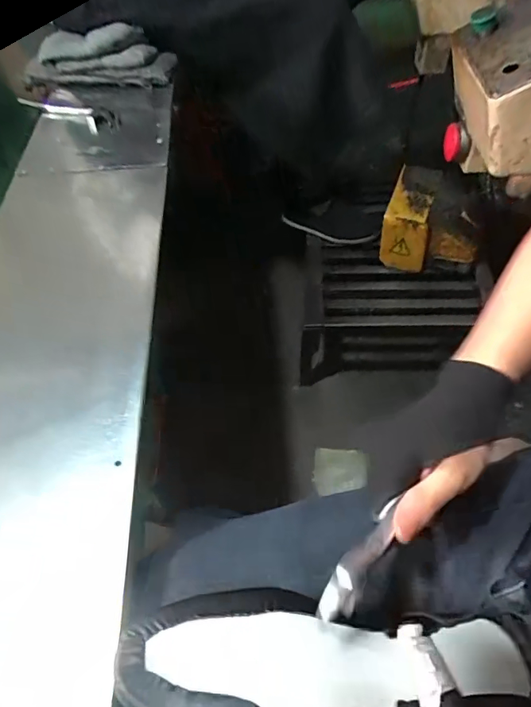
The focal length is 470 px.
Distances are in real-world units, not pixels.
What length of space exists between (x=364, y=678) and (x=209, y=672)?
99mm

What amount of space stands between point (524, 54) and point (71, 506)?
80.2cm

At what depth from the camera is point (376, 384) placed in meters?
1.335

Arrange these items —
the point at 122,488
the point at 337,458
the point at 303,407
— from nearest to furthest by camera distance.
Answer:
1. the point at 122,488
2. the point at 337,458
3. the point at 303,407

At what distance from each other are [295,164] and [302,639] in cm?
103.9

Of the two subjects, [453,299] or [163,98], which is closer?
[163,98]

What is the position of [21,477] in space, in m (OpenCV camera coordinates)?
(-0.210, 0.107, 0.406)

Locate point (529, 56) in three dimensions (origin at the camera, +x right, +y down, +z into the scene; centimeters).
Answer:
(36.6, -41.1, 65.0)

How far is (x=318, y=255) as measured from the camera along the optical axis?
3.947ft

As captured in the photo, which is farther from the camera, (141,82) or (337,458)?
(141,82)

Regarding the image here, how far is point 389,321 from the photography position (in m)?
1.084

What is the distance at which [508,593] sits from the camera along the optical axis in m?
0.365

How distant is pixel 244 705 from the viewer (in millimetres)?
274

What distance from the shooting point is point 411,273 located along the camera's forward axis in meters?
1.145

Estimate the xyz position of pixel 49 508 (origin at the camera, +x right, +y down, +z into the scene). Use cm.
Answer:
(-18.4, 13.2, 40.0)

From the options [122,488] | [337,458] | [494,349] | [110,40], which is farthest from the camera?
[110,40]

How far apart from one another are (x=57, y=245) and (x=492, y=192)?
1003mm

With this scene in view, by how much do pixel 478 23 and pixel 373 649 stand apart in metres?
0.848

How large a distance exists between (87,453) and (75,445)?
0.045 ft

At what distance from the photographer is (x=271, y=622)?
311 millimetres

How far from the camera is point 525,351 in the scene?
1.127 feet

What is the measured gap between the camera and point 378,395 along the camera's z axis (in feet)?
4.432
